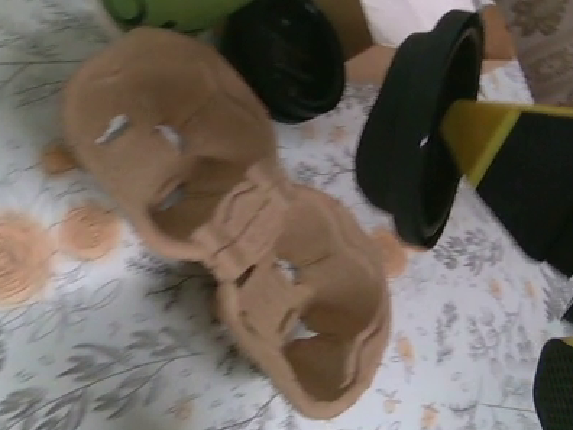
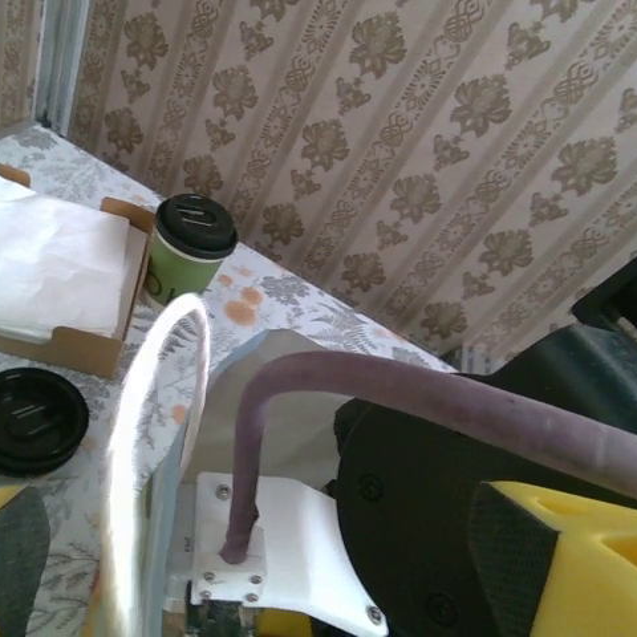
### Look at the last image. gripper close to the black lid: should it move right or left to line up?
left

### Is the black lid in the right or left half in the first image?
right

